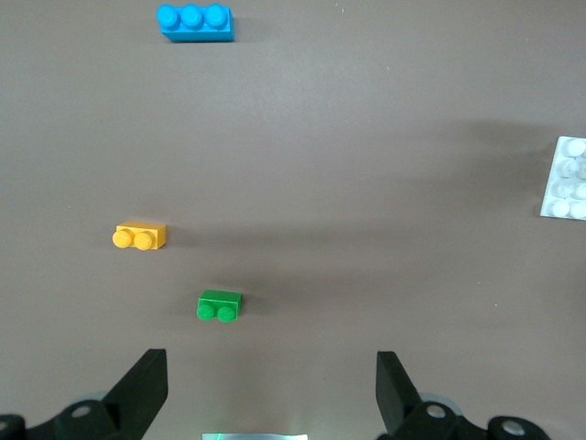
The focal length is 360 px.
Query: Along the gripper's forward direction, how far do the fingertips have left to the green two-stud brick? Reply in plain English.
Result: 38.8 centimeters in the pointing direction.
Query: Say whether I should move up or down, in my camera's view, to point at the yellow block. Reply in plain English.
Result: Up in the wrist-cam view.
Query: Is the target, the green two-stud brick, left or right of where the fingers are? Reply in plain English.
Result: Pretty sure it's left.
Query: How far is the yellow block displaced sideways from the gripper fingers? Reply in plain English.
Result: 21.9 centimeters to the left, roughly.
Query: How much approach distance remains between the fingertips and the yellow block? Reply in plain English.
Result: 36.2 centimeters more.
